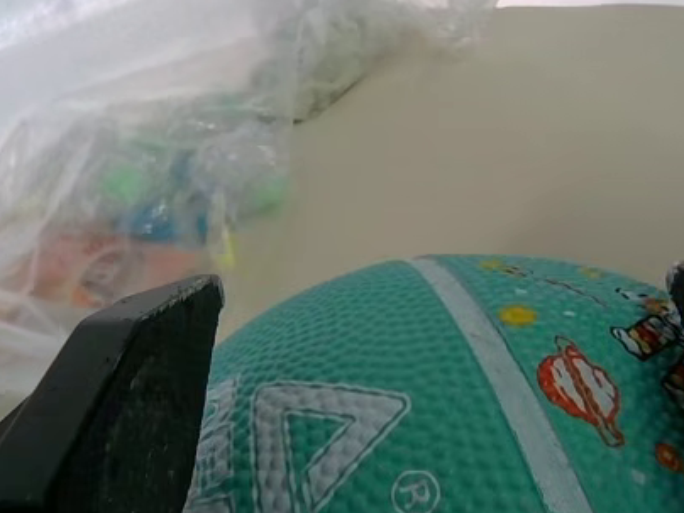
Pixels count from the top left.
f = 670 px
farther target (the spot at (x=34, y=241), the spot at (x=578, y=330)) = The spot at (x=34, y=241)
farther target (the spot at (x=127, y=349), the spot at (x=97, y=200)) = The spot at (x=97, y=200)
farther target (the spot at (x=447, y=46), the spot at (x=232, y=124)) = The spot at (x=447, y=46)
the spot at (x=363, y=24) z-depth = 625 mm
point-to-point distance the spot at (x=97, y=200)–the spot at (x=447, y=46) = 346 mm
